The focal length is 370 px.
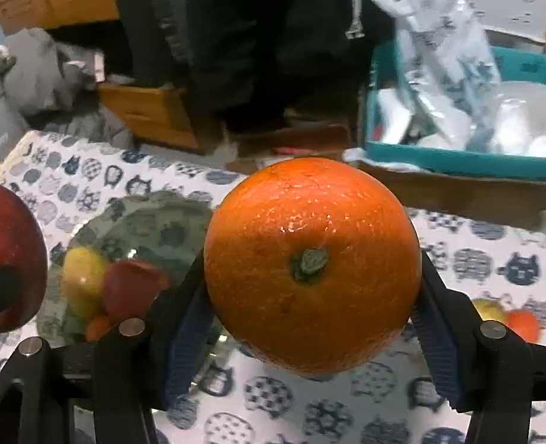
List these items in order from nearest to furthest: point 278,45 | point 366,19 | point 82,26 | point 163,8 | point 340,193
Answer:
point 340,193
point 366,19
point 163,8
point 278,45
point 82,26

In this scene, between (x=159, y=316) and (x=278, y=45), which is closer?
(x=159, y=316)

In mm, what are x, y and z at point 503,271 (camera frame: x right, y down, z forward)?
(222, 57, 306)

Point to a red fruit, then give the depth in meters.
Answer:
[129,283], 0.311 meters

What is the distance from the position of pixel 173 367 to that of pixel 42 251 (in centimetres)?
12.2

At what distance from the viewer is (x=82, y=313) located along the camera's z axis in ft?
1.102

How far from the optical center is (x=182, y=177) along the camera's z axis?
0.441 m

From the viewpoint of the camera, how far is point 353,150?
511mm

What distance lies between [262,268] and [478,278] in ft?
1.006

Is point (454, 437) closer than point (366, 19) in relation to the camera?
Yes

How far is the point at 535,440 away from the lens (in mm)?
222

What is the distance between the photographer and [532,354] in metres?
0.064

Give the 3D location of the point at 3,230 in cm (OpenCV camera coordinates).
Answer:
(-12.4, 0.9, 13.5)

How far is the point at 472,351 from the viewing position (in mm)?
67

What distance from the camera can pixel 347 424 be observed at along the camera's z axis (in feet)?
0.878

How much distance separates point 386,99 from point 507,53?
0.269m

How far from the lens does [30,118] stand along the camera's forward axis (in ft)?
2.455

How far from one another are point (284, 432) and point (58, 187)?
1.503 feet
